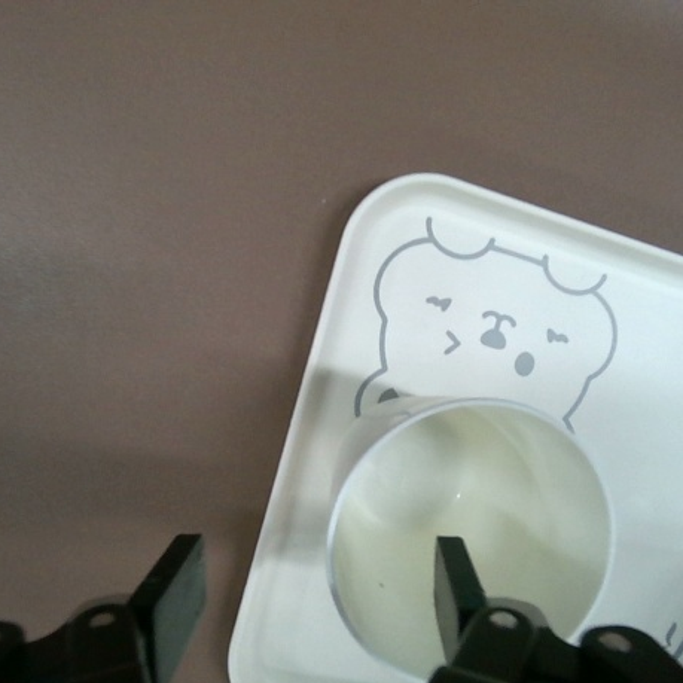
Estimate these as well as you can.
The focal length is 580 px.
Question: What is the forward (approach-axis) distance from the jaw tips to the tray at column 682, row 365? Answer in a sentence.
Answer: Depth-wise, along the approach, the tray at column 682, row 365 lies in front of the fingers by 0.081 meters.

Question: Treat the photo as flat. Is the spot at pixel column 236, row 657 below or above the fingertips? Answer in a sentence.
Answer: The spot at pixel column 236, row 657 appears below the fingertips in the photo.

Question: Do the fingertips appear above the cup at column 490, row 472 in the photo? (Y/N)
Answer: N.

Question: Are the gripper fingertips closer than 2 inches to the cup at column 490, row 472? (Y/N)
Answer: N

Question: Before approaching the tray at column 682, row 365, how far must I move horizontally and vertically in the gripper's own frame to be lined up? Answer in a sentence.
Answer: The sideways and vertical offset from the gripper's axis to the tray at column 682, row 365 is 0.147 meters right and 0.055 meters up.

